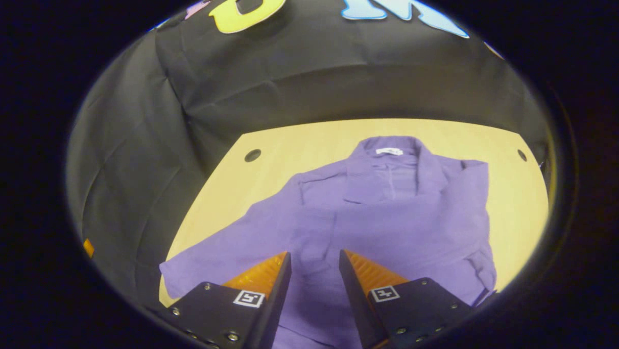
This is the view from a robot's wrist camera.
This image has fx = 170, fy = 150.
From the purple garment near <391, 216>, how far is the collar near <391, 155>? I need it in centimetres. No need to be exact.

15 cm.

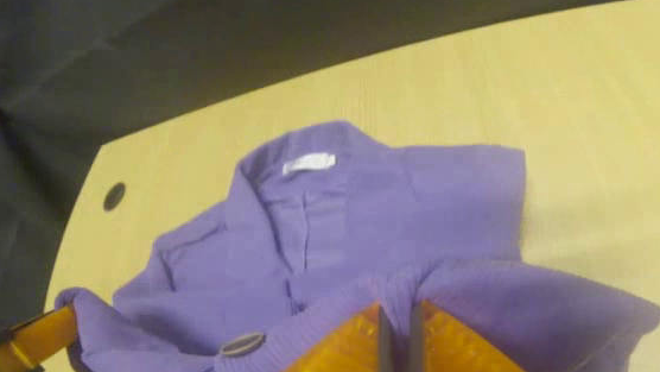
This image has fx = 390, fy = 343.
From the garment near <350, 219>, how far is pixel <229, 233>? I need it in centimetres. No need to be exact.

12 cm.

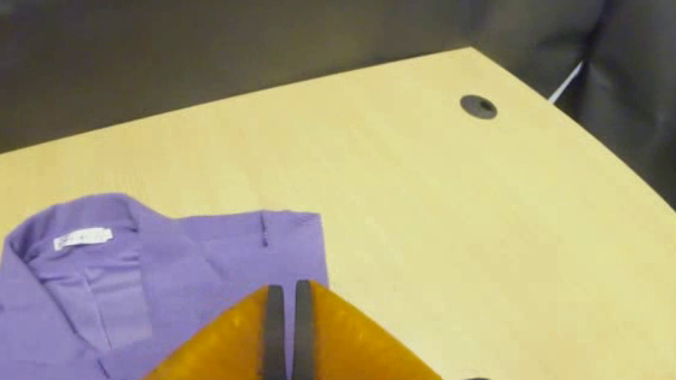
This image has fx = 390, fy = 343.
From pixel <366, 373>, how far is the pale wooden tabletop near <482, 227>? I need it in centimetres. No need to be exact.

30 cm.

